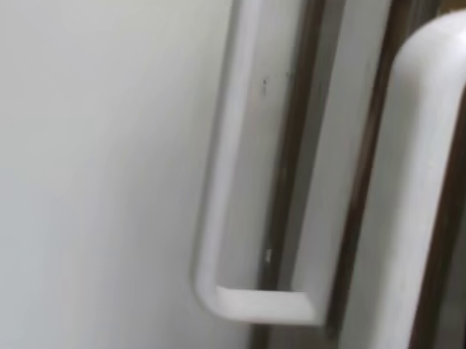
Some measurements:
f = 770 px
From the jaws, how far left or right is the handle at column 231, row 304? Reply in plain English.
=> Should be 13 millimeters to the right.
Give me the range from the camera to the handle at column 231, row 304. Reply in plain English.
=> 205 millimeters from the camera.
